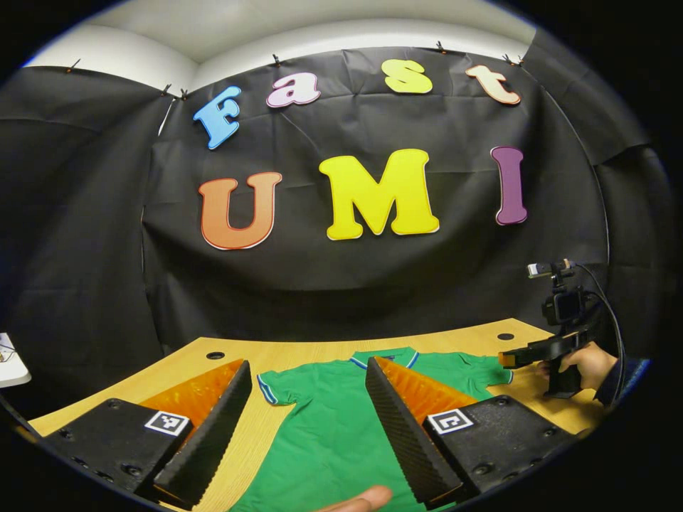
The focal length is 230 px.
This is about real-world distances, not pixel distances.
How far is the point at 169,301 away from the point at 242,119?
0.85 meters

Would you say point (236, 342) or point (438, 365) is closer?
point (438, 365)

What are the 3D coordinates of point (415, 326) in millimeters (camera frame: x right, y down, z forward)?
(237, 244, 652)

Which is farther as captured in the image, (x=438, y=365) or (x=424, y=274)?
(x=424, y=274)

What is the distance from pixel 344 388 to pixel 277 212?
0.56m

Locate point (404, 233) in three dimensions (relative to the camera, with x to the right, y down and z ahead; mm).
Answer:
(179, -71, 626)

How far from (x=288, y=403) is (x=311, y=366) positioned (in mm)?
156

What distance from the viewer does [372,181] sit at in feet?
2.05

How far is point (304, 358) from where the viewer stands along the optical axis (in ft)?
1.71

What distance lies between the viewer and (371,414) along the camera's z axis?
29.2 cm

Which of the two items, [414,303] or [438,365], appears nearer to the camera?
[438,365]

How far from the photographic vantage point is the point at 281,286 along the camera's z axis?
0.65 m

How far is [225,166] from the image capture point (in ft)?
2.19

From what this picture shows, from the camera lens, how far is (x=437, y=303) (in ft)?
2.12

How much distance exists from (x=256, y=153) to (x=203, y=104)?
0.48 metres

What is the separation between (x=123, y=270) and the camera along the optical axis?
0.57 meters

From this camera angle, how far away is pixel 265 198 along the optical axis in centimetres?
65.8

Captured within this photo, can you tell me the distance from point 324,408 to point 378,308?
38.3 centimetres

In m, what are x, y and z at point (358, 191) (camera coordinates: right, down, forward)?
(0.052, -0.209, 0.632)

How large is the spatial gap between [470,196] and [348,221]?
1.261 ft

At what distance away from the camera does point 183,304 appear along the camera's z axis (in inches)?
26.87
